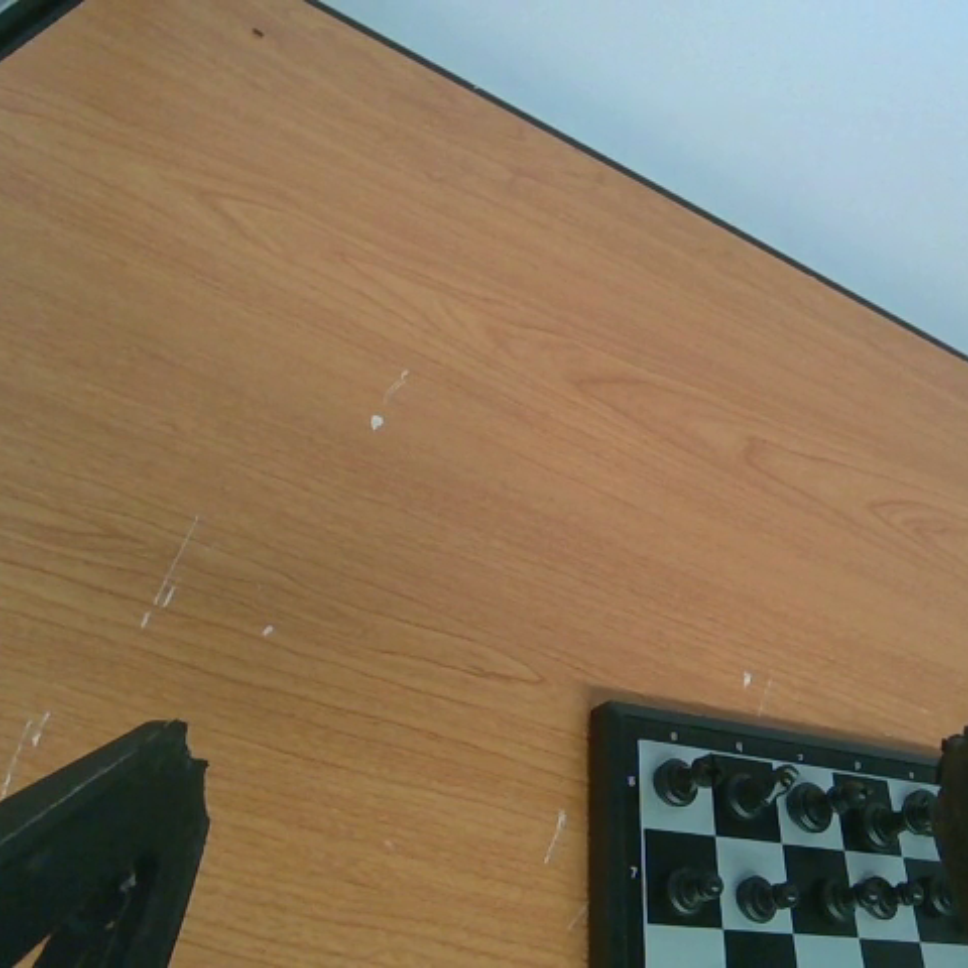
Counting only the direction the gripper points, the board at pixel [644, 837] is ahead of the jaw tips by 13.5 centimetres.
The left/right gap between the gripper fingers and the board at pixel [644, 837] measures 2.8 centimetres right.
For the arm to point straight at the board at pixel [644, 837], its up/down shift in the gripper's own frame is 16.5 centimetres down.
